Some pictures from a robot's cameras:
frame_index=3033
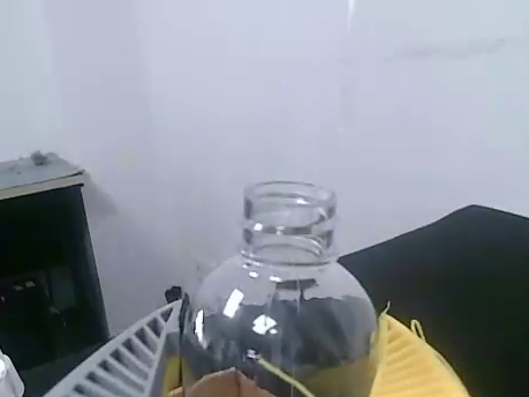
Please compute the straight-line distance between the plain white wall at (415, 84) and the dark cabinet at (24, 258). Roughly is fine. 114 cm
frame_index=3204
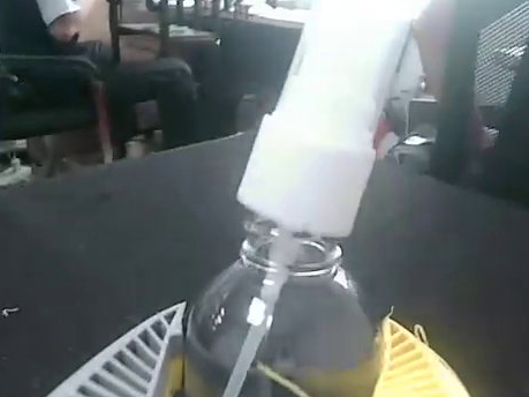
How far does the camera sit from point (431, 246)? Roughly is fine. 37 cm
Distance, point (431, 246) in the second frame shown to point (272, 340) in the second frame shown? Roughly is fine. 29 cm
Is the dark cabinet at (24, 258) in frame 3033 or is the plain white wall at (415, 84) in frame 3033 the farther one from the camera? the dark cabinet
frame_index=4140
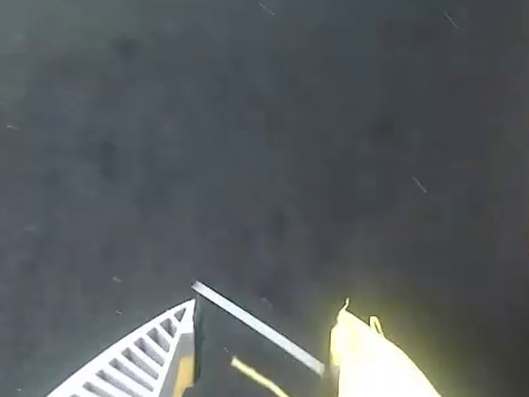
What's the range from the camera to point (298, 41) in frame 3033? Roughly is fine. 93 cm
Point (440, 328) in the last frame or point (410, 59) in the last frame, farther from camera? point (410, 59) in the last frame
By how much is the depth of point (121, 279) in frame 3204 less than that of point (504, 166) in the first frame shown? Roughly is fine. 41 cm
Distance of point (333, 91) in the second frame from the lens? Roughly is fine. 9 cm
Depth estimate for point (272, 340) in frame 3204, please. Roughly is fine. 10 cm
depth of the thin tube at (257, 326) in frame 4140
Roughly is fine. 20 cm
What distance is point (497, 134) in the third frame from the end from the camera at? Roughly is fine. 70 cm
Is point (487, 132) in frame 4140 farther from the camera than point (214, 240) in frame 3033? no
